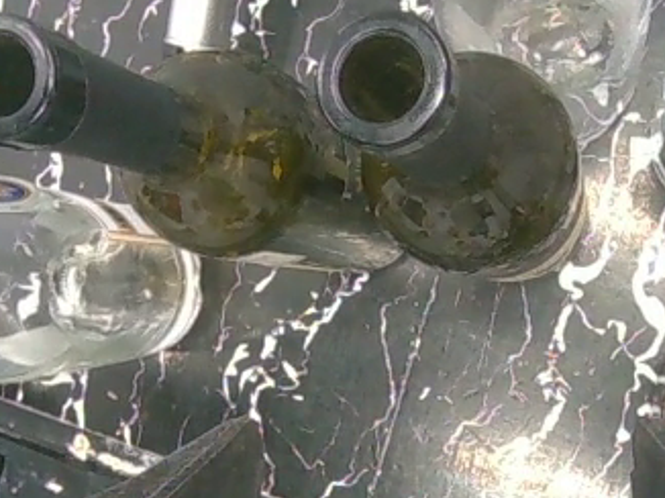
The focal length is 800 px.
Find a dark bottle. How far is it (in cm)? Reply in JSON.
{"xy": [472, 178], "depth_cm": 23.1}
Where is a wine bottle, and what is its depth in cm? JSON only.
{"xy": [13, 280], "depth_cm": 31.6}
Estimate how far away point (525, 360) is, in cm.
45.4
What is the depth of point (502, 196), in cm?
24.8
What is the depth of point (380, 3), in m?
0.462
